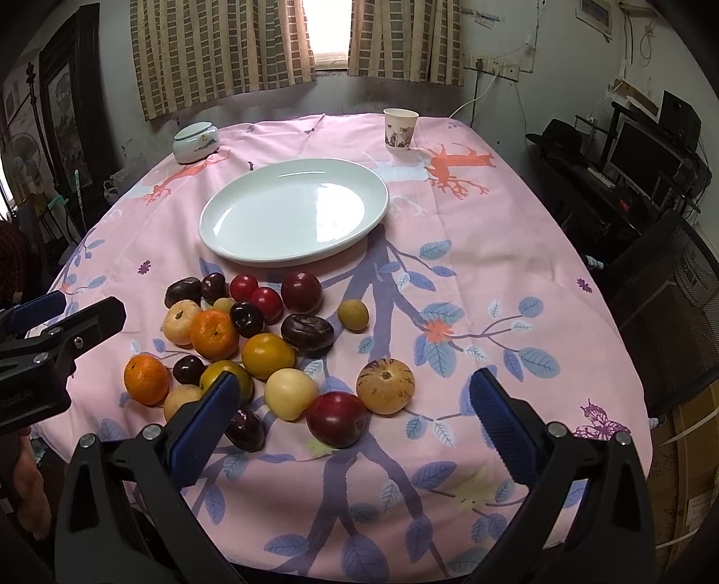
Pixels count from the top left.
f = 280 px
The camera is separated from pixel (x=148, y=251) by 334mm.
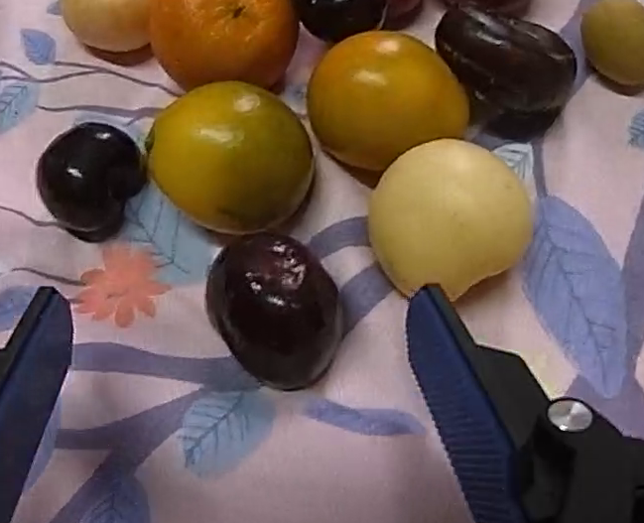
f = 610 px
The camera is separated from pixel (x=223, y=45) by 157mm.
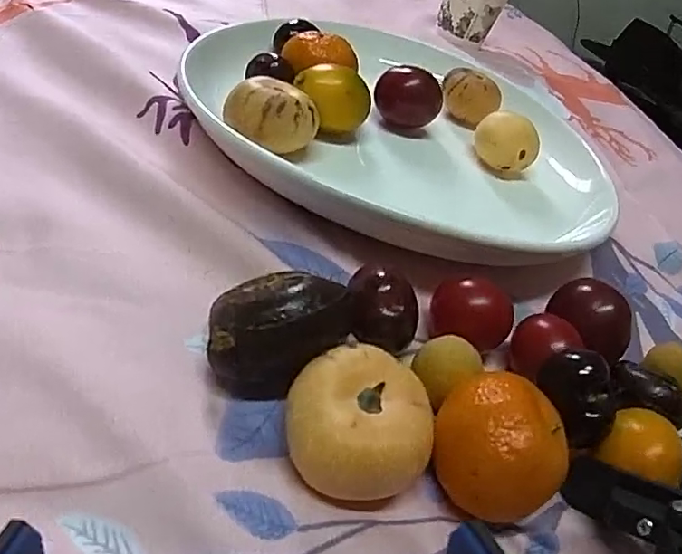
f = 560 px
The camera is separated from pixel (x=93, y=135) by 256mm.
